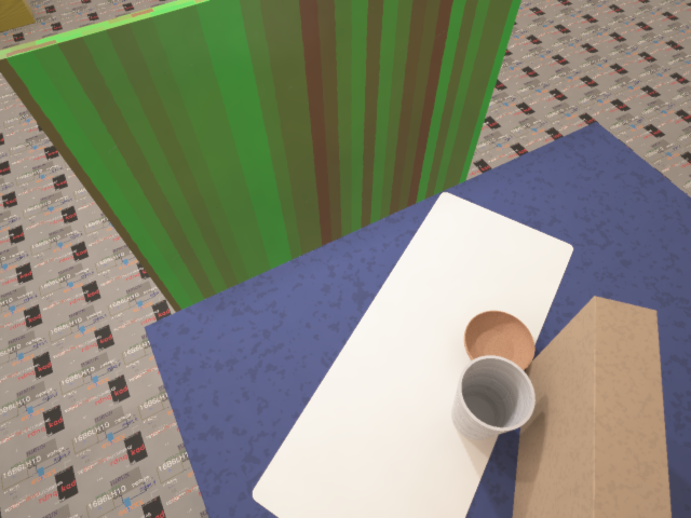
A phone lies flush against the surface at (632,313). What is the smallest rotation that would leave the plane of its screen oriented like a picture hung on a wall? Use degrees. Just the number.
90
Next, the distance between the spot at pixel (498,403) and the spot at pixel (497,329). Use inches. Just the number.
4.2
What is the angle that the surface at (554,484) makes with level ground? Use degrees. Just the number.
90
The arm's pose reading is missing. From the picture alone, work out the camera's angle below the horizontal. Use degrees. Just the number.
58
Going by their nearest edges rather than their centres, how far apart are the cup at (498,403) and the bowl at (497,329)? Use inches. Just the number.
0.8
